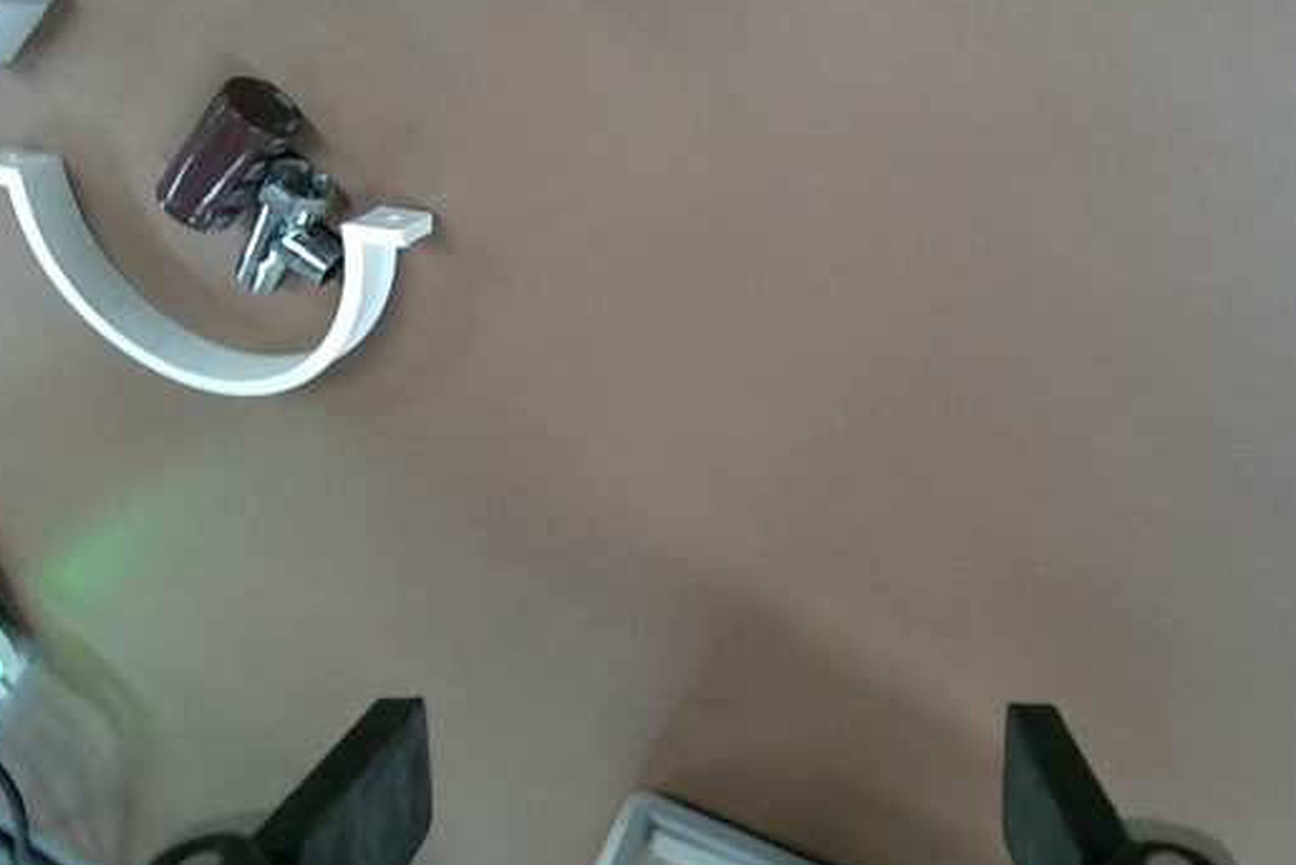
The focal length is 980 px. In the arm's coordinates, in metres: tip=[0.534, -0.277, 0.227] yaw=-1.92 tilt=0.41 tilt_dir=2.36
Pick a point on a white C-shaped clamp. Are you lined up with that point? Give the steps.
White C-shaped clamp: pixel (160, 344)
Where the gripper would land: (857, 281)
Gap right in the picture: about -0.306 m
Gap up in the picture: about -0.040 m
Picture right, in the arm's axes = (cos(yaw), sin(yaw)) = (cos(-1.92), sin(-1.92)) = (-0.342, -0.940)
Picture up, in the arm's axes = (-sin(yaw), cos(yaw)) = (0.940, -0.342)
Move = gap right * picture right + gap up * picture up = -0.306 * (-0.342, -0.940) + (-0.040) * (0.940, -0.342) = (0.067, 0.301) m
New position = tip + move = (0.534, -0.277) + (0.067, 0.301) = (0.601, 0.024) m
Length of the move = sqrt(0.067^2 + 0.301^2) = 0.308 m
Lined up (within 0.02 m)? 0.308 >= 0.02, so no
